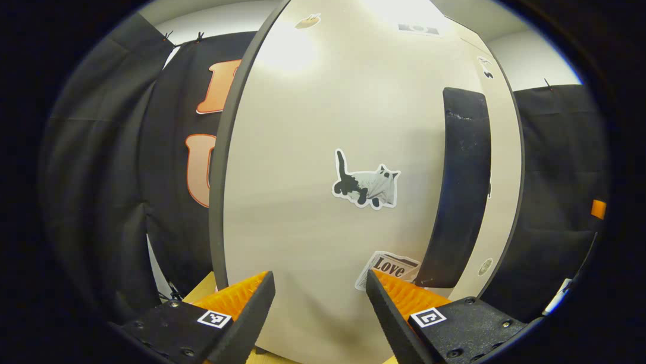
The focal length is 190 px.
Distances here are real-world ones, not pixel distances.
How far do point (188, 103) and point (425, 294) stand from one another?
93.7 centimetres

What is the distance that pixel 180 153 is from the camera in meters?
0.613

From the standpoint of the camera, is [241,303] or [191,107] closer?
[241,303]

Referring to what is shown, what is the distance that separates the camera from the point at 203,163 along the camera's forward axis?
625 mm

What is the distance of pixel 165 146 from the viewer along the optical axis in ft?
1.941

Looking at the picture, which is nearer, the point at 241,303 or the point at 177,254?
the point at 241,303

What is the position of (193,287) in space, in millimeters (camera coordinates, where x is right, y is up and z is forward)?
(-668, -620, 667)

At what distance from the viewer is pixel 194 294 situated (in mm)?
490

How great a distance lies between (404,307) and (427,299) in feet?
0.055

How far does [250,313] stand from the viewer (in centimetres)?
7.9

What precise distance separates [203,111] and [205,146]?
0.564 ft

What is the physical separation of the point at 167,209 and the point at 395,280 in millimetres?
885

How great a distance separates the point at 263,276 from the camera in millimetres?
127

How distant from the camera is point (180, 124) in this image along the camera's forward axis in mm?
601

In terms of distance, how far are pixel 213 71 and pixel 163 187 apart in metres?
0.616

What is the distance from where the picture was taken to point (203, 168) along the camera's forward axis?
62.7cm

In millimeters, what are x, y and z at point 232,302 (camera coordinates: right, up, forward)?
(-55, -84, 85)

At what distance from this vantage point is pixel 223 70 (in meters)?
0.602

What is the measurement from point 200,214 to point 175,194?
0.158 metres

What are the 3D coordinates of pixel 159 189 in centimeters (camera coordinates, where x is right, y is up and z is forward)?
(-69.7, -3.7, 59.1)
